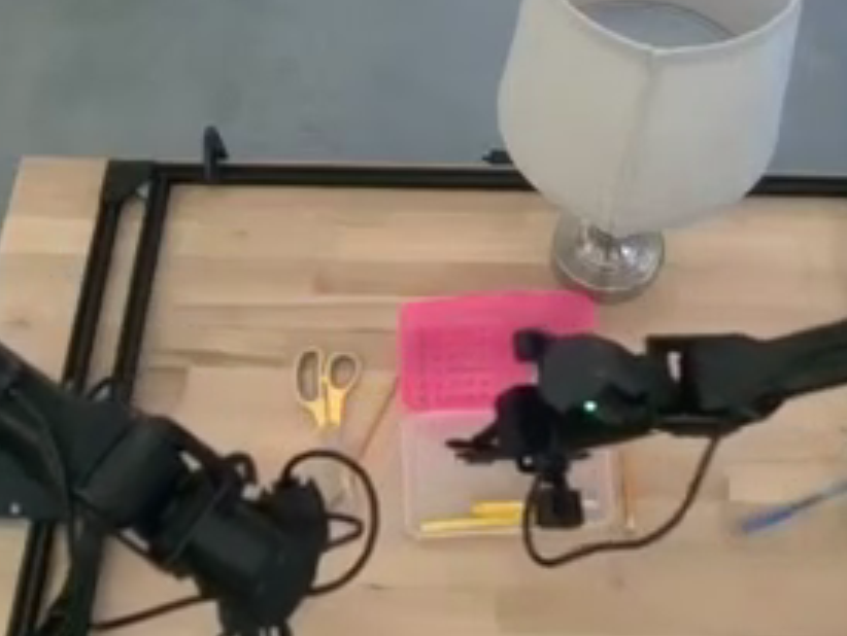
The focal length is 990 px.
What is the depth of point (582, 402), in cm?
76.8
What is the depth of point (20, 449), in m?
0.882
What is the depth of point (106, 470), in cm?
61.2
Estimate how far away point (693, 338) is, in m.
0.803
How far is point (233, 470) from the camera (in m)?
0.807
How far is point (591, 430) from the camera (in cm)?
84.2
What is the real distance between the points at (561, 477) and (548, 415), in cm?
7.3
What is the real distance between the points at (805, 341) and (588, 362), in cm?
16.4
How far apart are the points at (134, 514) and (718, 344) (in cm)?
45.1
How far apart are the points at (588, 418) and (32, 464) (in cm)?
50.0
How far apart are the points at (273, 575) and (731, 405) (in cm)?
36.5
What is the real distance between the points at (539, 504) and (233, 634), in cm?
27.3
